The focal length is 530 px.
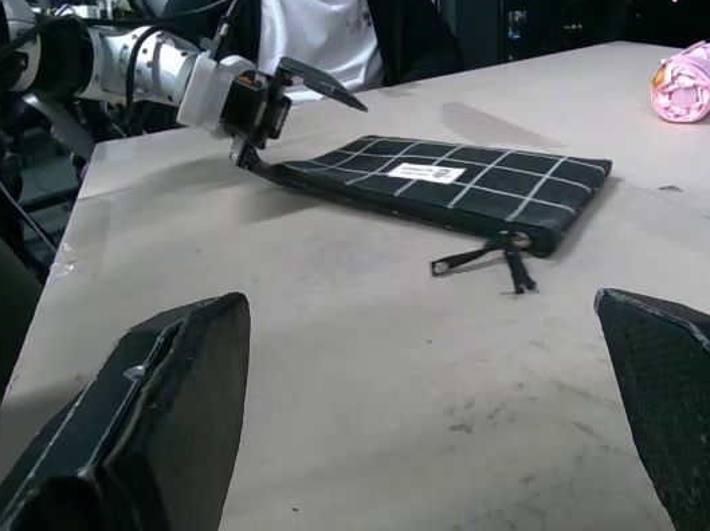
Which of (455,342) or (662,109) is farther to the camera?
(662,109)

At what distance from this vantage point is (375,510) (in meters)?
0.179

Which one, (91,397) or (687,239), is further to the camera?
(687,239)

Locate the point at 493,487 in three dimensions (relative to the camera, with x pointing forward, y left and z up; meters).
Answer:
(0.180, -0.047, -0.075)

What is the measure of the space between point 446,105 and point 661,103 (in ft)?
0.763

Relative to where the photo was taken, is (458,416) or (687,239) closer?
(458,416)

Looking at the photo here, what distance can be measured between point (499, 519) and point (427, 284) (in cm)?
13.8

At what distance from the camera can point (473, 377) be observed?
22.6cm

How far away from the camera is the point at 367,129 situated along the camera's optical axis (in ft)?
1.873

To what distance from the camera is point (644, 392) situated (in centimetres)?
8.5

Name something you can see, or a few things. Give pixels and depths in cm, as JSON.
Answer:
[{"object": "white shirt", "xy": [320, 11], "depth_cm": 87.4}]

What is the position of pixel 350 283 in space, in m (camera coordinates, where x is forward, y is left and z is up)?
(0.302, 0.002, -0.010)

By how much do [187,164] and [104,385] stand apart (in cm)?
52.3

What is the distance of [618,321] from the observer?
93 mm

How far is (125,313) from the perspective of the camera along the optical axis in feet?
1.031

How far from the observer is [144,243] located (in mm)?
392

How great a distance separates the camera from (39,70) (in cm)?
38.8

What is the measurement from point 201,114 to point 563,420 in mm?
312
